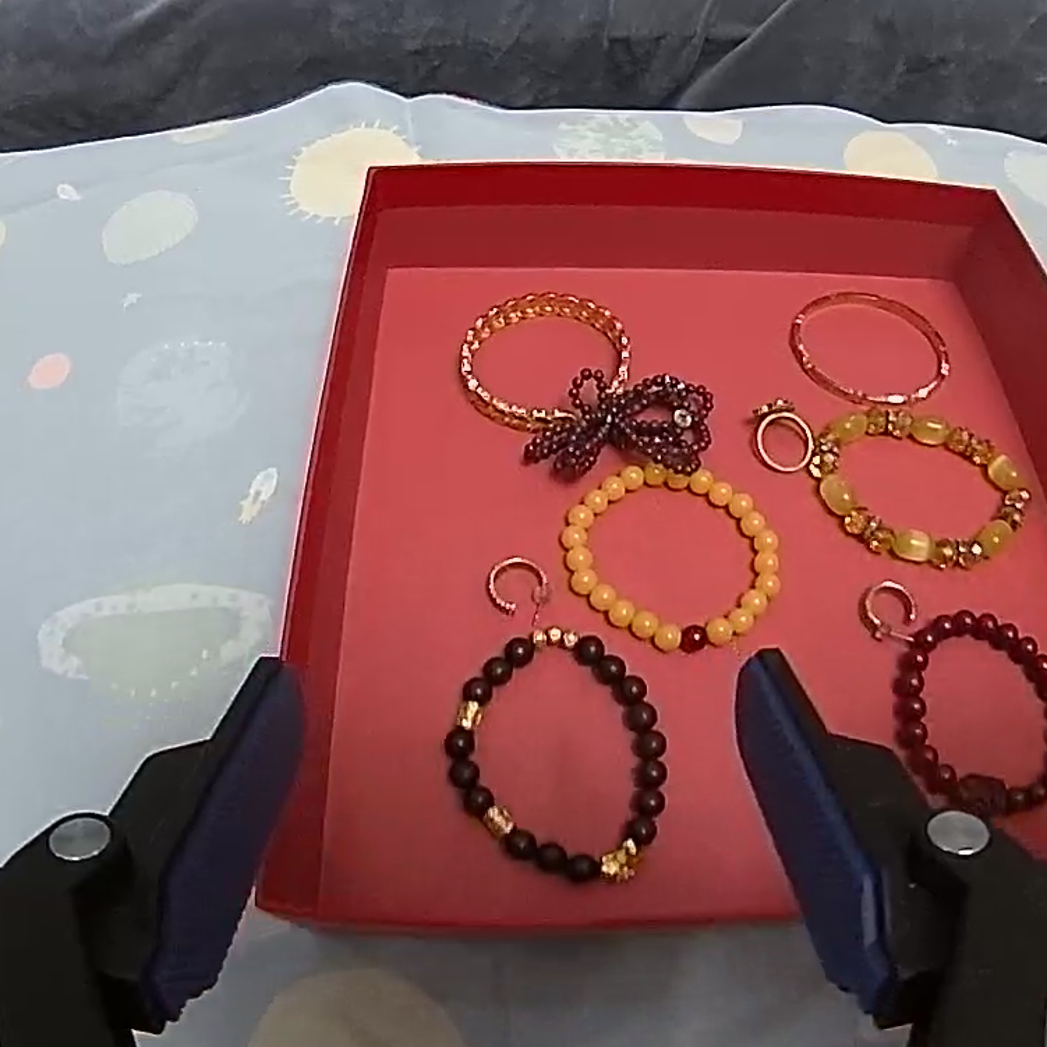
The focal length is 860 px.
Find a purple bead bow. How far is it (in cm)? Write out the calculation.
Pixel: (609, 418)
Opposite edges: (553, 422), (709, 433)
Size in the image = √((709 − 553)² + (433 − 422)²) = 156 px
Physical size ≈ 5.2 cm
Depth = focal length × physical size ÷ size in the image = 860 × 5.2 ÷ 156 = 28.7 cm
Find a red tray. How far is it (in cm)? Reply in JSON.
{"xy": [703, 254], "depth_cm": 31.9}
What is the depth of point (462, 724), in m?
0.215
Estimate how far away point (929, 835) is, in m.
0.073
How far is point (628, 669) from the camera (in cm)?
23.0
